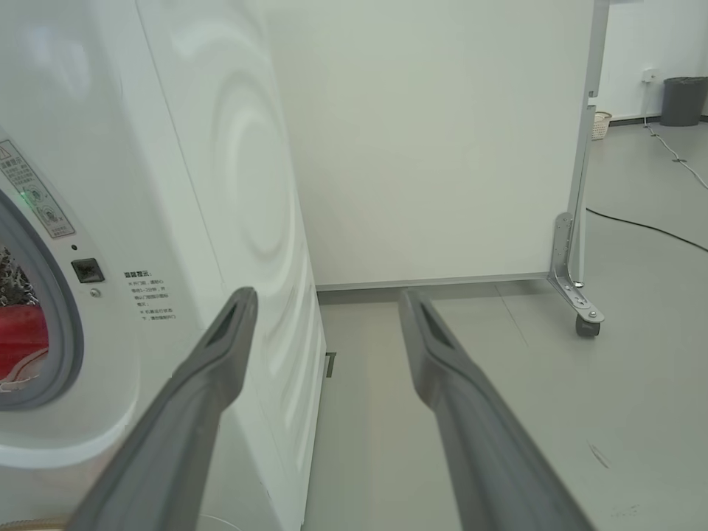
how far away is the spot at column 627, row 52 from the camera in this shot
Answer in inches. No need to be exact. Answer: about 110 inches
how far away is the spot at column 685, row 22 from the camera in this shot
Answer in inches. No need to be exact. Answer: about 105 inches
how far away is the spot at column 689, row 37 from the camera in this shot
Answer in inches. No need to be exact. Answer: about 107 inches
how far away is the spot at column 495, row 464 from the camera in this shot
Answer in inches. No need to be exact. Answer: about 2 inches
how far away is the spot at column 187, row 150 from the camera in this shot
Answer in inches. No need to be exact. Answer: about 11 inches
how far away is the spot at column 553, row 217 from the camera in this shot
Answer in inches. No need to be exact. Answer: about 36 inches
